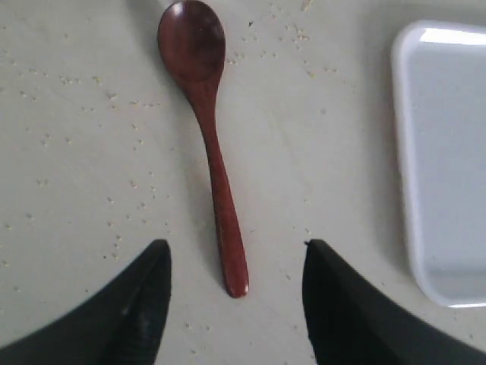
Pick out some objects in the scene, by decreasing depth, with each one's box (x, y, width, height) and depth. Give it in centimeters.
1. white plastic tray: [393, 21, 93, 286]; 28.1 cm
2. brown wooden spoon: [157, 0, 92, 298]; 22.6 cm

